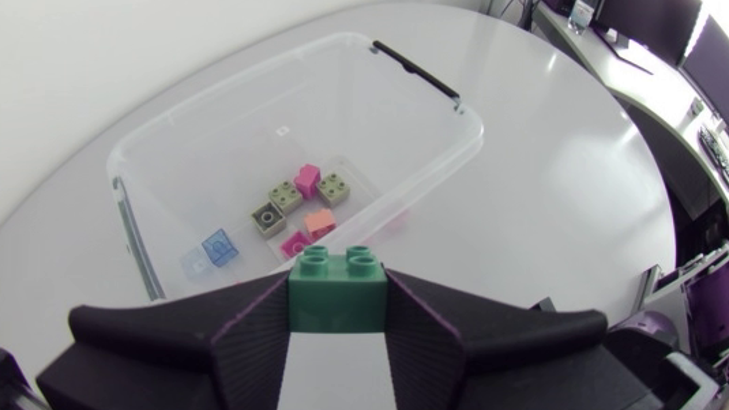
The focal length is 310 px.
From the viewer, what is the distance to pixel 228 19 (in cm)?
48.9

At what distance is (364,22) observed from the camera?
0.642 m

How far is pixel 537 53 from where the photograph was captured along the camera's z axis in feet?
2.205

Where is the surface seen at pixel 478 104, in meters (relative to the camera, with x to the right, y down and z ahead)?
(0.214, -0.183, 0.522)

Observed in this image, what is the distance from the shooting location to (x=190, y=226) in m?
0.309

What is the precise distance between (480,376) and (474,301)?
26mm

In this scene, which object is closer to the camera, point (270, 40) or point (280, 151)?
point (280, 151)

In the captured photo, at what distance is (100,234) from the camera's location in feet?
1.082

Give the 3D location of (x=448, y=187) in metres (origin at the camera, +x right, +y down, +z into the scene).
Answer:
(0.119, -0.024, 0.422)

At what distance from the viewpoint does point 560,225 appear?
0.407 m

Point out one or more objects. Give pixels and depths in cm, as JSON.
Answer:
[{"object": "container", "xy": [458, 125], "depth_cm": 25.9}, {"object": "green brick", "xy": [338, 285], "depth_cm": 9.5}]

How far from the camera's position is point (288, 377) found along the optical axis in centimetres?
28.4

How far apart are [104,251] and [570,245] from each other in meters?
0.682

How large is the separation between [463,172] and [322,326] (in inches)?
15.22

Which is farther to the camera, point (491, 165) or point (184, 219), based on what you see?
point (491, 165)

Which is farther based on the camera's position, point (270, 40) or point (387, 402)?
point (270, 40)

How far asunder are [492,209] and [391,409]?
290mm

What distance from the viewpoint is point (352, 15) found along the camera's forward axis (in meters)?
0.658
